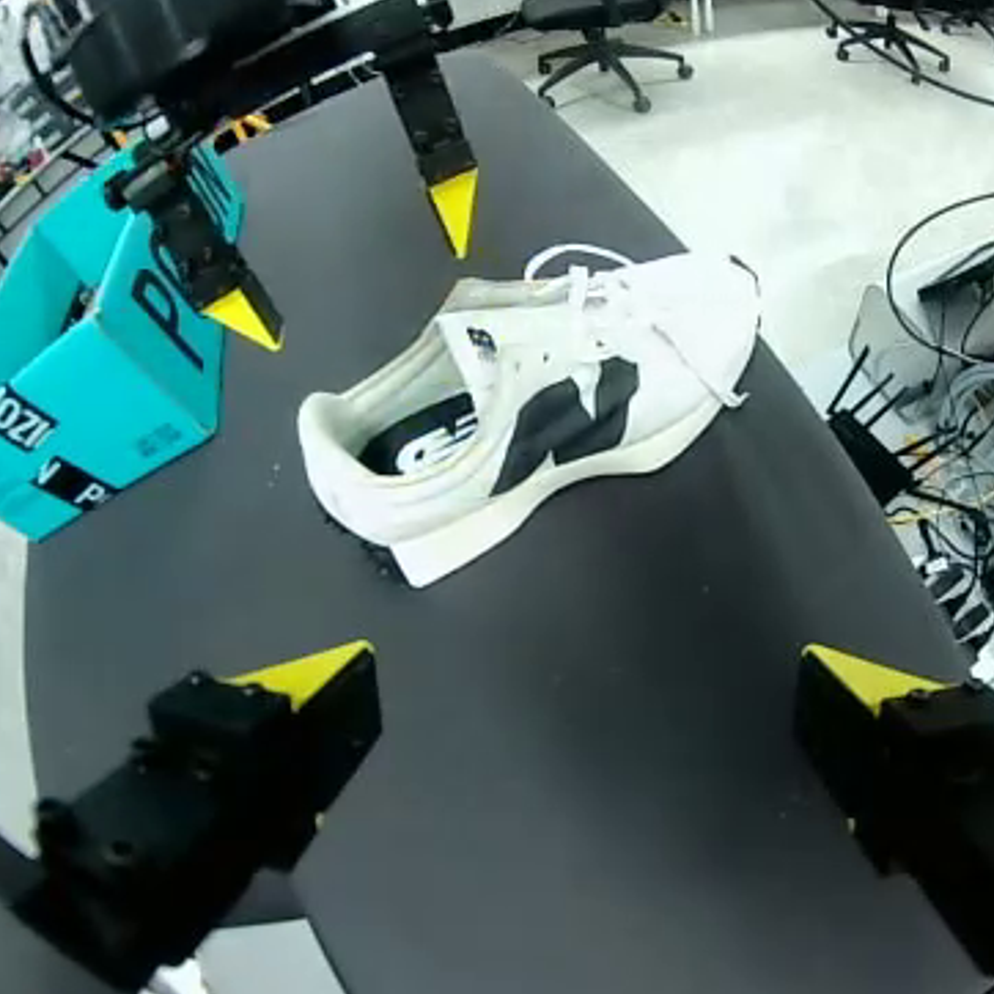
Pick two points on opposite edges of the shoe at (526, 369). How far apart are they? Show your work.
Physical size ≈ 12.7 cm
Edges: (481, 278), (583, 482)
Apparent size = √((583 - 481)² + (482 - 278)²) = 228 px
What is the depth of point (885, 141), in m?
1.718
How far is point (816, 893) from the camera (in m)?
0.213
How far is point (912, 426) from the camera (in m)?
1.003
